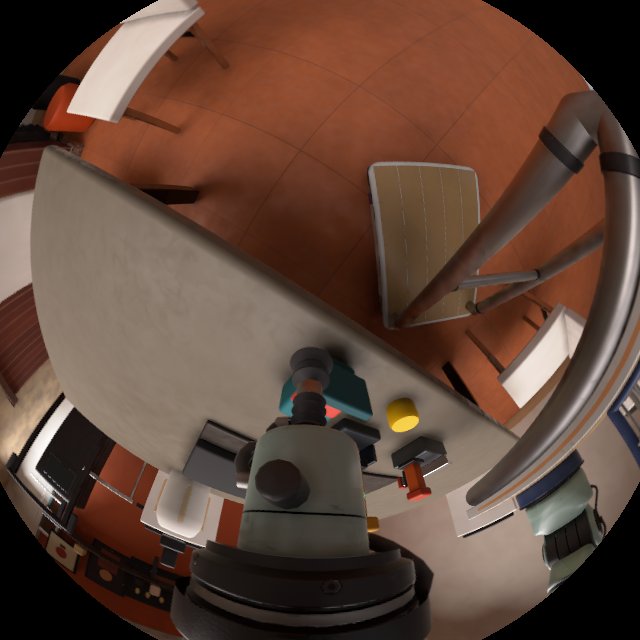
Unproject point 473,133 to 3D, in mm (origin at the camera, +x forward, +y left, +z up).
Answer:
(598, -782, 950)

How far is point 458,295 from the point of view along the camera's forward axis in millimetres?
884

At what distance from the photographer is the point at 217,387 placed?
12.88 inches

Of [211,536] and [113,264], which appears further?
[211,536]

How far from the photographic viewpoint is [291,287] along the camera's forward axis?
262 mm

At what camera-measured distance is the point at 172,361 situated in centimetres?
30.3

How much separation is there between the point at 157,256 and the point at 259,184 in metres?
0.763

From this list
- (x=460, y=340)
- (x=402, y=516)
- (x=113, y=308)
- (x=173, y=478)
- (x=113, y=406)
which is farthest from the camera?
(x=402, y=516)

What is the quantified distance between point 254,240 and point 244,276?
2.526 ft

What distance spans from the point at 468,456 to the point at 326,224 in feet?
3.559

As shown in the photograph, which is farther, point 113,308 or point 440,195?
point 440,195

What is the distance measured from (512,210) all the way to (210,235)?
376 millimetres

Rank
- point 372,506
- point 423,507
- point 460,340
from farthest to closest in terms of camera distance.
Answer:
1. point 423,507
2. point 460,340
3. point 372,506

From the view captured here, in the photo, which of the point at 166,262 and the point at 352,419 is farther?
the point at 352,419

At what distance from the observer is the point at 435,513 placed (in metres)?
1.793

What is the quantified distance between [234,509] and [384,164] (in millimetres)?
3983

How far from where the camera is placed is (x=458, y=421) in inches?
15.53

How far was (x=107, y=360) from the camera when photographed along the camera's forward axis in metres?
0.314

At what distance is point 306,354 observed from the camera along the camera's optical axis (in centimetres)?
11.5

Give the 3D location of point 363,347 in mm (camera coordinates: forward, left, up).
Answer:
(287, -59, -37)

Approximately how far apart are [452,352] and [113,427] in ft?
6.040

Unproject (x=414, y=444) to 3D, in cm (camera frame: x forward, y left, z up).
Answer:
(40.4, -21.6, -28.4)

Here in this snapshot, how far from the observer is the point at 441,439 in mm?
430
